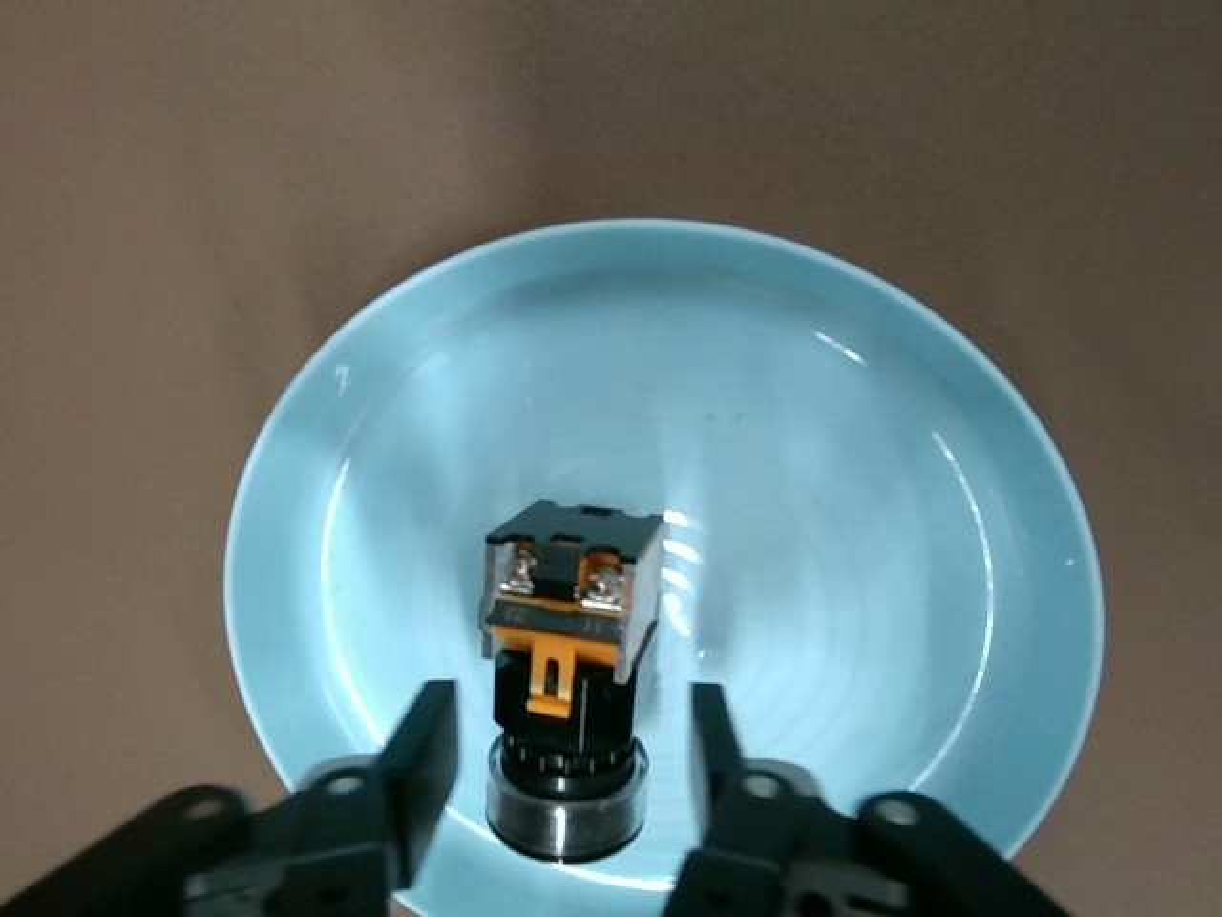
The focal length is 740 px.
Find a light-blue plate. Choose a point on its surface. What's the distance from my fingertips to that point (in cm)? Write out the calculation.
Where the fingertips would meet: pixel (570, 746), depth: about 16.4 cm
Light-blue plate: pixel (884, 591), depth: about 16.1 cm
Ahead = object depth - fingertip depth = 16.1 - 16.4 = -0.3 cm
Right of the fingertips: about 6.9 cm
Down from the fingertips: about -3.5 cm
Straight-line distance = sqrt(ahead^2 + right^2 + down^2) = sqrt((-0.3)^2 + 6.9^2 + (-3.5)^2) = 7.7 cm
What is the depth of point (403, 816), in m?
0.123
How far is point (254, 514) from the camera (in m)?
0.160
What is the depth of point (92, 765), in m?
0.210
